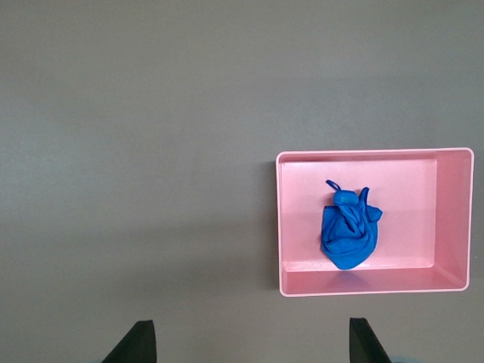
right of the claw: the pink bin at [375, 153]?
Yes
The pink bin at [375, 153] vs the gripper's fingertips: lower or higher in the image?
Higher
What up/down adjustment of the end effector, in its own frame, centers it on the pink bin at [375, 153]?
Up: 0.101 m
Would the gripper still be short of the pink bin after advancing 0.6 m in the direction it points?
No
